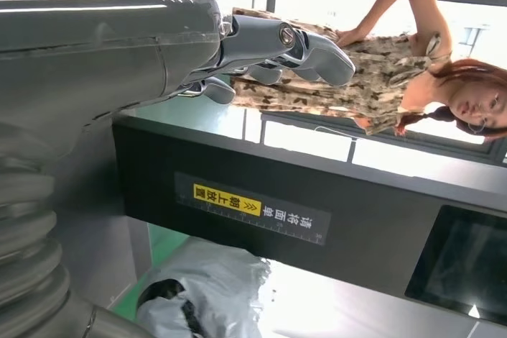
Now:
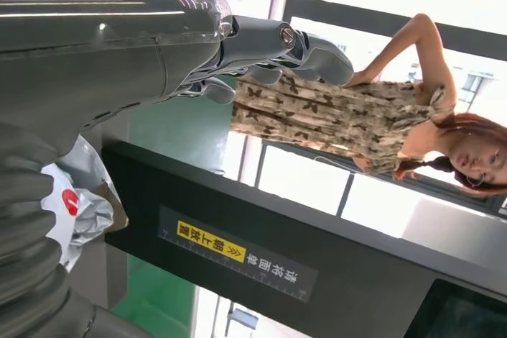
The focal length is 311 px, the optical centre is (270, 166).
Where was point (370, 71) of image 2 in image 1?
[362, 28]
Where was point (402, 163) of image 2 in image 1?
[403, 118]
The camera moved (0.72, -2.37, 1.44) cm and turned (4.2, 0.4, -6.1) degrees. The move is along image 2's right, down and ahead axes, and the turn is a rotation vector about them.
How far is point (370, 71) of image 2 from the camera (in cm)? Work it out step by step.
In image 1: (362, 28)
Lens distortion: small
Without the rotation = (362, 28) rotated by (-4.2, -0.4, 6.1) degrees = (370, 65)
Shift in y = 65 − 71 = -6 px, too small to triangulate
Estimated depth ≈ 85.5 cm
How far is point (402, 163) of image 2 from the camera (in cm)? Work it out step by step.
In image 1: (403, 118)
Lens distortion: small
Without the rotation = (403, 118) rotated by (-4.2, -0.4, 6.1) degrees = (403, 155)
Shift in y = 155 − 163 = -8 px, too small to triangulate
Estimated depth ≈ 88.5 cm
